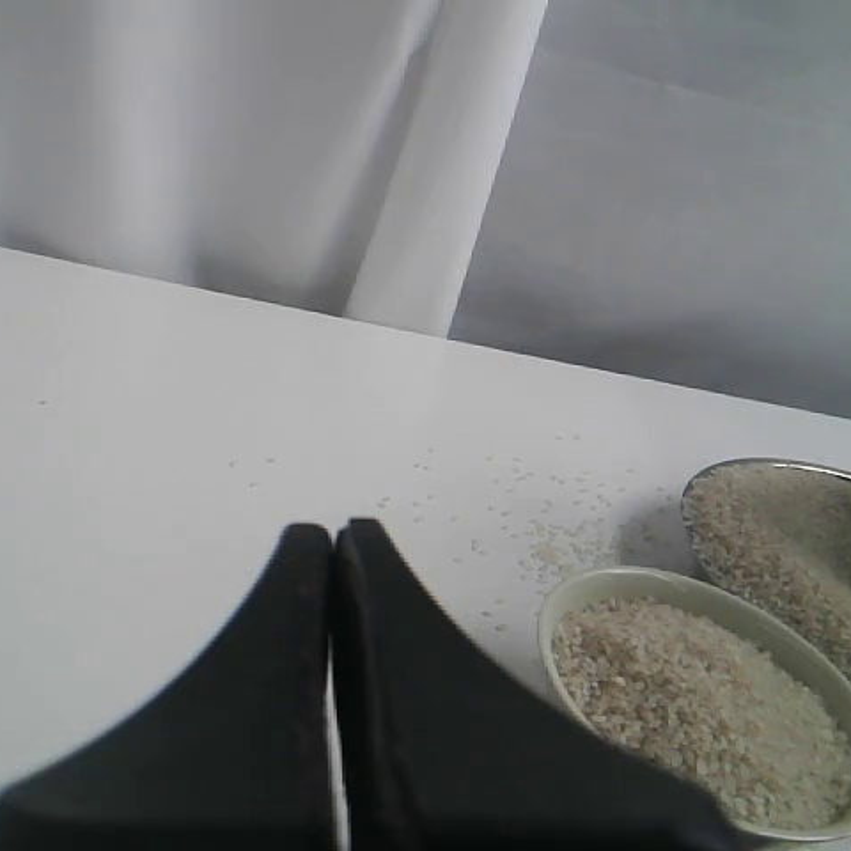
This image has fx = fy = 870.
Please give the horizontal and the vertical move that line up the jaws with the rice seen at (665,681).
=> right by 13.3cm, down by 15.9cm
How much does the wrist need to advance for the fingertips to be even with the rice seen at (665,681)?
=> about 18.4cm
